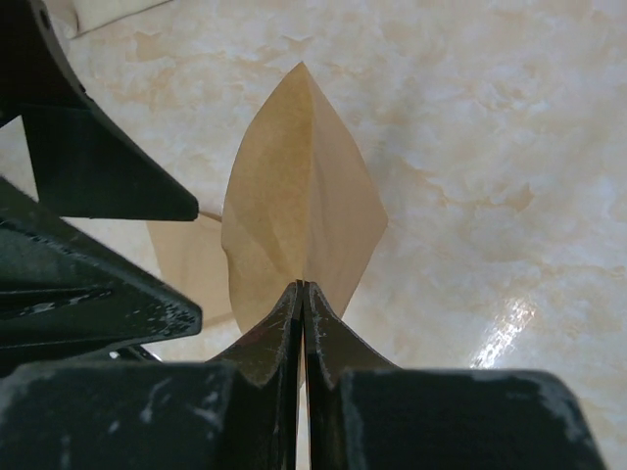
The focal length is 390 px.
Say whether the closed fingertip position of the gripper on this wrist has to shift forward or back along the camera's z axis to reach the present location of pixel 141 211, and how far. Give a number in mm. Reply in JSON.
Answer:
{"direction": "forward", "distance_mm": 60}

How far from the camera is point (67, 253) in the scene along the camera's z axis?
10.8 centimetres

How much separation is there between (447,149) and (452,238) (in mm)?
67

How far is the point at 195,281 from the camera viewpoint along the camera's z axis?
0.334m

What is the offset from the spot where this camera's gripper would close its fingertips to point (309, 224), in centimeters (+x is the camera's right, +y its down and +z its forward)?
(0.2, -2.5, 0.0)

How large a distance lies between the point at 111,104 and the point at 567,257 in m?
0.413

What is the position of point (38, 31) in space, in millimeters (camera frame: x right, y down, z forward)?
(-114, -86, 158)

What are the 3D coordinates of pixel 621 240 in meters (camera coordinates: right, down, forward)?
(0.207, 0.001, 0.255)

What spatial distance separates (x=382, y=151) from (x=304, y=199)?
0.556 ft

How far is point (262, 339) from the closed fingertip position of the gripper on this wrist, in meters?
0.060

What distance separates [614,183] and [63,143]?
33.2cm

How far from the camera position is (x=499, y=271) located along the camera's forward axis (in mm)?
275

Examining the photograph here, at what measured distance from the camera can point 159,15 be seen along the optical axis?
1.164ft

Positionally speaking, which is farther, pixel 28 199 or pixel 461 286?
pixel 461 286

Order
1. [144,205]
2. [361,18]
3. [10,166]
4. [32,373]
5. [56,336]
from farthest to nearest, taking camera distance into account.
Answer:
[10,166], [361,18], [144,205], [56,336], [32,373]

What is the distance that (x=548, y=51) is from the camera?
0.268m

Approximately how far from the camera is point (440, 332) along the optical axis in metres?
0.286

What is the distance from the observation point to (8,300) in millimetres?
111

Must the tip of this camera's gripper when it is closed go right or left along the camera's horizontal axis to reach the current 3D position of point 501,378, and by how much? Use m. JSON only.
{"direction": "right", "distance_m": 0.020}

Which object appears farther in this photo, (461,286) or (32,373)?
(461,286)

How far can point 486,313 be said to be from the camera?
0.277 meters

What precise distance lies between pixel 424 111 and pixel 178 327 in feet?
0.786

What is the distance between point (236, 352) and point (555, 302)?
261mm

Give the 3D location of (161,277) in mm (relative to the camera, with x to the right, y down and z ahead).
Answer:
(-140, 36, 351)

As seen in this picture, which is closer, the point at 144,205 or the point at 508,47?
the point at 144,205

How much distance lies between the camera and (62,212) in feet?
0.651

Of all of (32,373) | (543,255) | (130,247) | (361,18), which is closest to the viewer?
(32,373)
